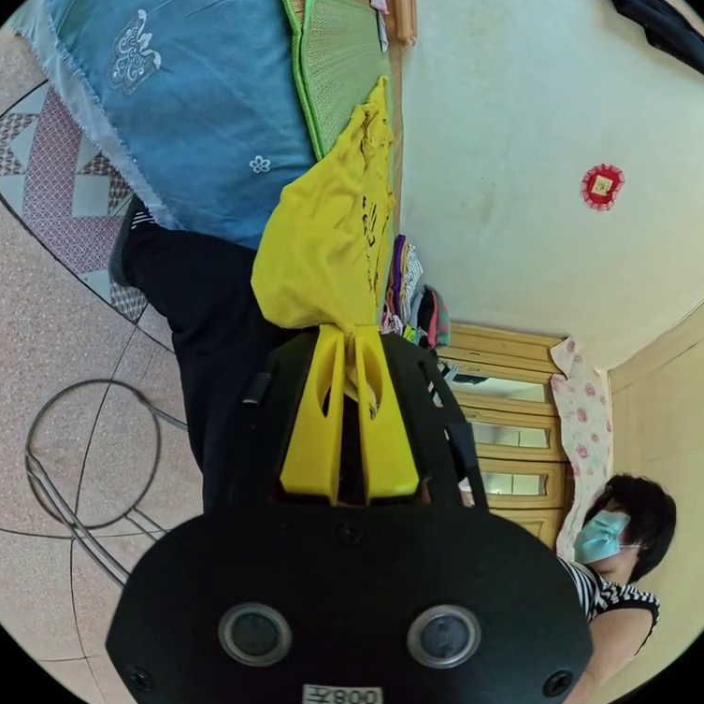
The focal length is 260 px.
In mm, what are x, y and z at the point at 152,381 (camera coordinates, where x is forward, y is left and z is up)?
(671, 615, -103)

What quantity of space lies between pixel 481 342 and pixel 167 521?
2.48 m

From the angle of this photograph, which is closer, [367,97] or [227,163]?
[227,163]

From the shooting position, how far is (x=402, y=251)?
1360 millimetres

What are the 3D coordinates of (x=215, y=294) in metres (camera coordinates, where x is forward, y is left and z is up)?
(0.304, 0.176, 0.071)

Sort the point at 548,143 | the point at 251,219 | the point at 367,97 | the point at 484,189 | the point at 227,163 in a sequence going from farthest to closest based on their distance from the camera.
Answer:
the point at 484,189 → the point at 548,143 → the point at 367,97 → the point at 251,219 → the point at 227,163

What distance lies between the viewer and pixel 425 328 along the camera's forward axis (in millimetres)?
1890

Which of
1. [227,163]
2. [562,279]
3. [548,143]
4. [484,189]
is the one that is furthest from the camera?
[562,279]

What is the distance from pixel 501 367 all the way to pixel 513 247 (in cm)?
106.3

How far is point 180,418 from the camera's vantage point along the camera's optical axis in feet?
2.63

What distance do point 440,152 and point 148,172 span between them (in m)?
1.29

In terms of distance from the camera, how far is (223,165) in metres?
0.24

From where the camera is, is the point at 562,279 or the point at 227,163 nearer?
the point at 227,163

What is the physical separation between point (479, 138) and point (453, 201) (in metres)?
0.40

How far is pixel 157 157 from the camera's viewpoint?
23.0cm

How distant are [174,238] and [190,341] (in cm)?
20.7

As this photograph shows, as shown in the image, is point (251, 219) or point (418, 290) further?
point (418, 290)

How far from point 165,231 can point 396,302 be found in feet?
3.74

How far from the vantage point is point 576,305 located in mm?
1681

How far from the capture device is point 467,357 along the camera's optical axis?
84.17 inches

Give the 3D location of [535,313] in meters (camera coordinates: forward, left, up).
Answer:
(1.945, -1.601, 0.309)

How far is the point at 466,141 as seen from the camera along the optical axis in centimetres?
92.0

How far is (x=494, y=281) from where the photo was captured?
1.75m
